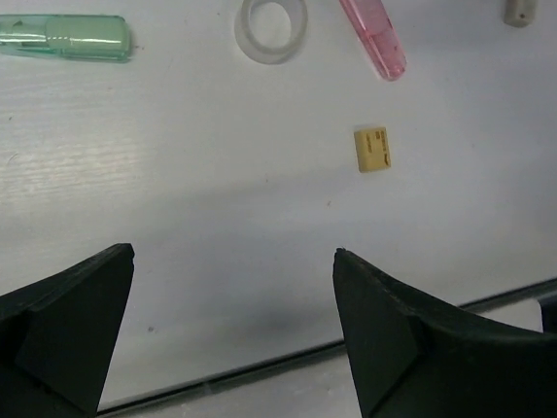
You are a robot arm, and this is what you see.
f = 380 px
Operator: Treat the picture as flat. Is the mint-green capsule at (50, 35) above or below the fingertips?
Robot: Above.
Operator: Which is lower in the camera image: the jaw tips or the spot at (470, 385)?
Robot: The spot at (470, 385).
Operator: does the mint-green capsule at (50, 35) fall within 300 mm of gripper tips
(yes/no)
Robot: Yes.
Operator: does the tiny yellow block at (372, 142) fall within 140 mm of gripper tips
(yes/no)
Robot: No.
